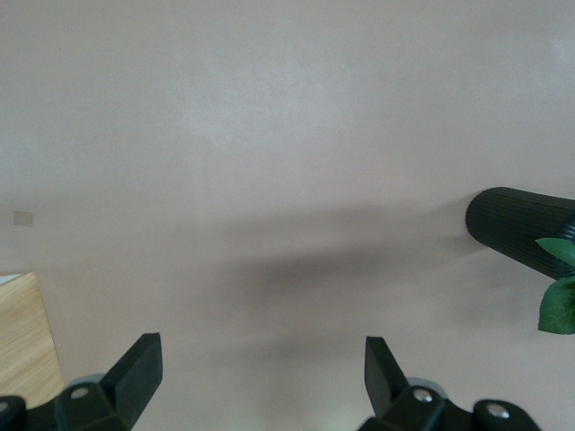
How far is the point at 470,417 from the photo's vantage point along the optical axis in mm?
101

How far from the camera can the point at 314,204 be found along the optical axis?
537mm

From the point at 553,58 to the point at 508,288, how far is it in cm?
35.4

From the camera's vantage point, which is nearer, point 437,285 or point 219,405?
point 437,285

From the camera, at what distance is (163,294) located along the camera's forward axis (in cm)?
56.2

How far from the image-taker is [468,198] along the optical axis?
53.7 centimetres

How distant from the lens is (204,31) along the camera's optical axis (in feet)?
1.601

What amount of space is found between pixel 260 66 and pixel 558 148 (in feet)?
1.523

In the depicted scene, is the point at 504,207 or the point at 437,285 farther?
the point at 437,285

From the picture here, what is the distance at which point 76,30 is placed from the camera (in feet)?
1.594

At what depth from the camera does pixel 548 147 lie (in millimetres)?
523

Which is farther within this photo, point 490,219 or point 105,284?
point 105,284

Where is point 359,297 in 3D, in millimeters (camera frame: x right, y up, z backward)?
(114, -132, -567)

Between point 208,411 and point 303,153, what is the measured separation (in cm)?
47.5

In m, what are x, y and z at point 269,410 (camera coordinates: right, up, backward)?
(-0.035, -0.342, -0.609)

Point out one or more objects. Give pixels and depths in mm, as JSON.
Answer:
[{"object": "table", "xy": [260, 345], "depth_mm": 583}]

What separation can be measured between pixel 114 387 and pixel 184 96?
18.12 inches

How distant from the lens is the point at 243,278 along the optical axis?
559 mm
